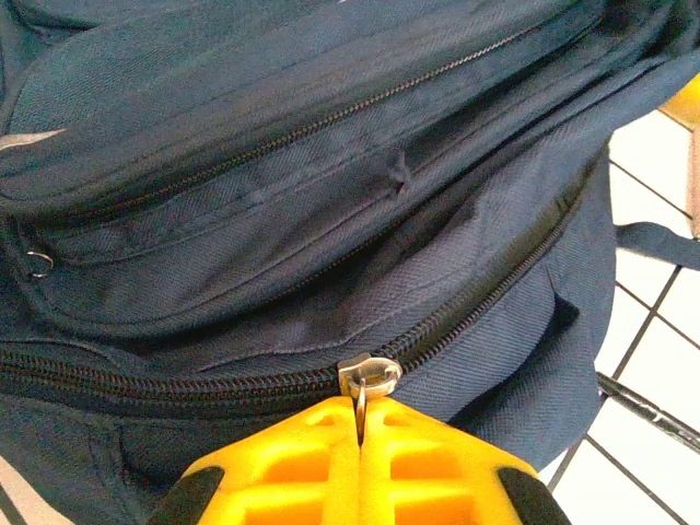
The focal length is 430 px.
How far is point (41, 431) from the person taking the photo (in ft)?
0.342

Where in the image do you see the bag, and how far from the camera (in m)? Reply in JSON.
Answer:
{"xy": [329, 197], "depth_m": 0.123}

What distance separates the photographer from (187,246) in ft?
0.397

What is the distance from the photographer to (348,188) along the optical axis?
0.124m

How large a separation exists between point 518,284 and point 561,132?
0.158 ft

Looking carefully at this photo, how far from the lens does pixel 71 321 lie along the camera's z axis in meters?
0.116

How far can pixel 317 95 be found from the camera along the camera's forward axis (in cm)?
11.8

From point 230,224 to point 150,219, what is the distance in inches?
0.91

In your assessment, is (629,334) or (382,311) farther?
(629,334)

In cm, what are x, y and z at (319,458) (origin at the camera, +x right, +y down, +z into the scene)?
(-0.5, 3.2, 7.0)

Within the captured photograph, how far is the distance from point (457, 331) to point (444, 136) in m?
0.058

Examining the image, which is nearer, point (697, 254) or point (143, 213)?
point (143, 213)

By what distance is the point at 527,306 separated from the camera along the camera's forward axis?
0.430ft

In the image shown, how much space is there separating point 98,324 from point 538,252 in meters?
0.129

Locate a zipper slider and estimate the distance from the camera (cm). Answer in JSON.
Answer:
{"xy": [369, 375], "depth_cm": 9.4}

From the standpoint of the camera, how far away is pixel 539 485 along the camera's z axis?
60 millimetres

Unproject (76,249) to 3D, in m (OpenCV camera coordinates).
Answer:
(-0.079, -0.004, 0.124)

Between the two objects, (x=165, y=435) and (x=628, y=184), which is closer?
(x=165, y=435)

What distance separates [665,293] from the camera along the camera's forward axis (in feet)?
0.895
